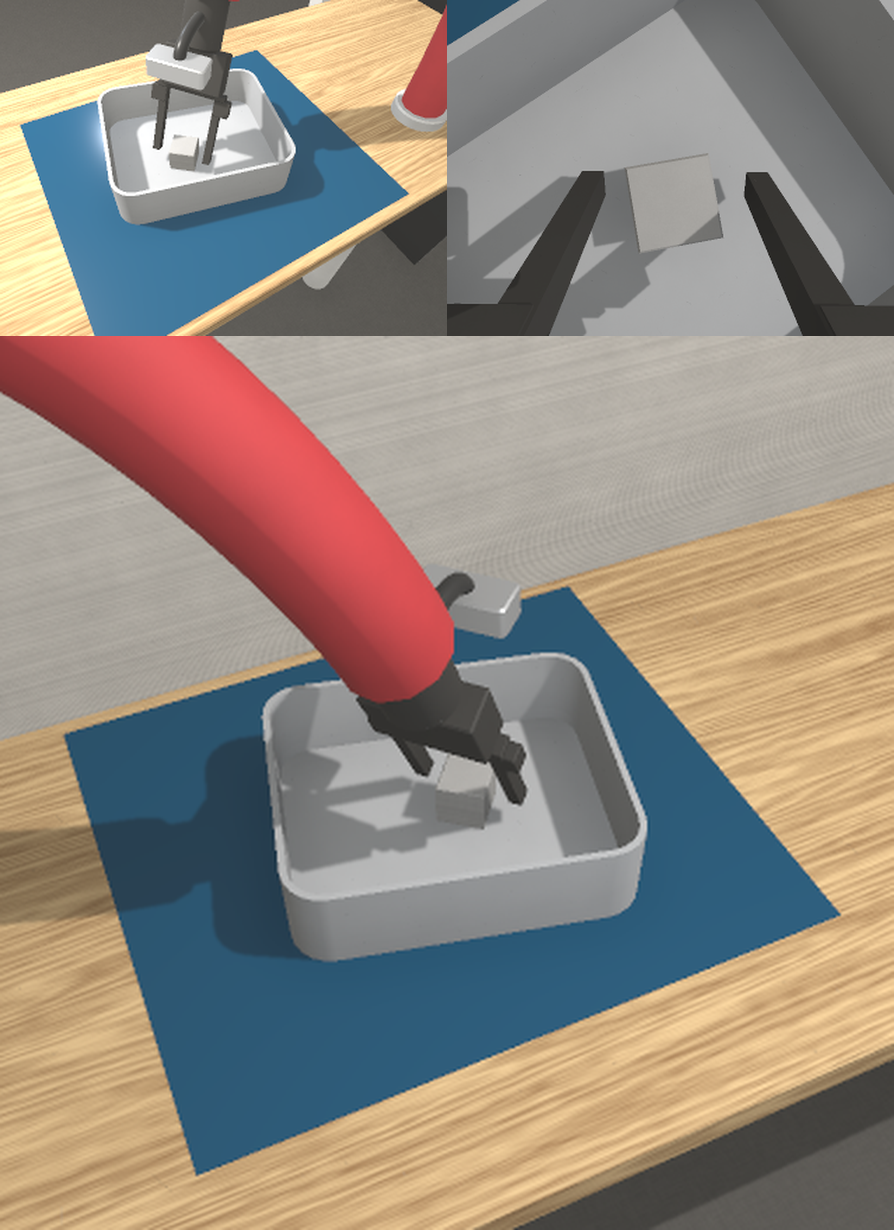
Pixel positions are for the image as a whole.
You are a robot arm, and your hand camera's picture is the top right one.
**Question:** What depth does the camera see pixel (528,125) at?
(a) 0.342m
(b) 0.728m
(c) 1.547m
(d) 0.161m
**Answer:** (d) 0.161m

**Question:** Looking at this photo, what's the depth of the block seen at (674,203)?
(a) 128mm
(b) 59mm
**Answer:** (a) 128mm

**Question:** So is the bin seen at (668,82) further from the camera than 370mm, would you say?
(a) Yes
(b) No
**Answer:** (b) No

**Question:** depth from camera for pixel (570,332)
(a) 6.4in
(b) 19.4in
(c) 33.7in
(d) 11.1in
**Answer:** (a) 6.4in

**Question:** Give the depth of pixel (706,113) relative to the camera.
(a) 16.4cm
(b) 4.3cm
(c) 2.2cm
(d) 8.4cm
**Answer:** (a) 16.4cm

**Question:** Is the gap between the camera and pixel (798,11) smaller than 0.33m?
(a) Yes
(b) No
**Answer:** (a) Yes

